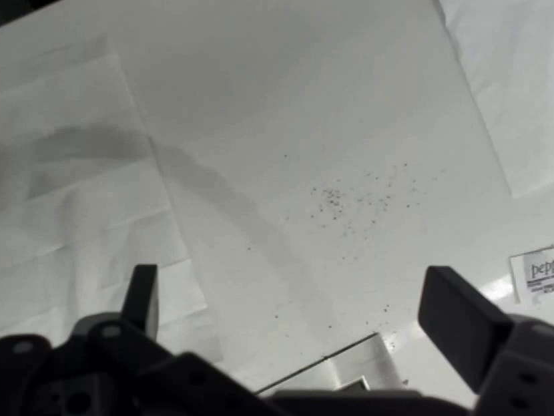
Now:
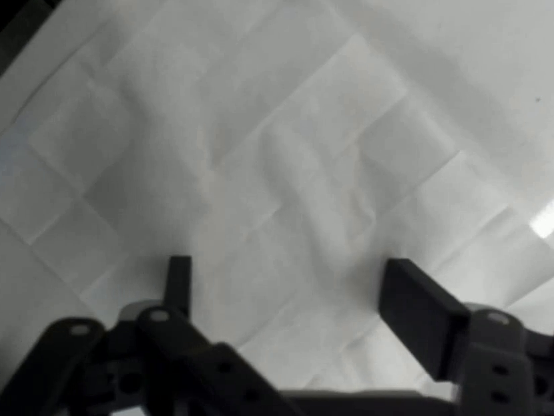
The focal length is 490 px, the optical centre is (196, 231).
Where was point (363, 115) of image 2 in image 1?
[138, 209]
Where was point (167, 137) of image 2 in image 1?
[1, 168]
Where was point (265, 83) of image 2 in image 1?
[83, 160]
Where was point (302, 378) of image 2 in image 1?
hidden
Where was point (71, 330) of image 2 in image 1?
on the gripper
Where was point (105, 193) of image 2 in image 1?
out of view
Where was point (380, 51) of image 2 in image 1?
[165, 173]
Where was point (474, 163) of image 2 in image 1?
[198, 269]
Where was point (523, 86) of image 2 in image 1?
[245, 233]
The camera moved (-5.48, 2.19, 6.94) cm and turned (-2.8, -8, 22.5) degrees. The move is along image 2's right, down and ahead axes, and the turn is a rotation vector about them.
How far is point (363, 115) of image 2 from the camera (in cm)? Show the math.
Same point in image 1: (138, 209)
Lens distortion: small
With the camera's turn undone = (138, 209) rotated by (2.8, 8, -22.5) degrees = (196, 196)
Disparity in x = 196 - 363 = -167 px
Pixels from centre = 196 - 196 = 0 px
Depth = (focal length × move right - pixels from centre × move ahead) / disparity = (490 × (-5.48) - 0 × 6.94) / (-167) = (-2685.2 - 0) / (-167) = -2685.2 / (-167) = 16.1 cm
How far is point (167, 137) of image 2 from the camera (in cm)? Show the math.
Same point in image 1: (1, 168)
Lens distortion: small
With the camera's turn undone = (1, 168) rotated by (2.8, 8, -22.5) degrees = (61, 211)
Disparity in x = 61 - 167 = -106 px
Pixels from centre = 61 - 196 = -135 px
Depth = (focal length × move right - pixels from centre × move ahead) / disparity = (490 × (-5.48) - (-135) × 6.94) / (-106) = (-2685.2 - (-936.9)) / (-106) = -1748.3 / (-106) = 16.5 cm
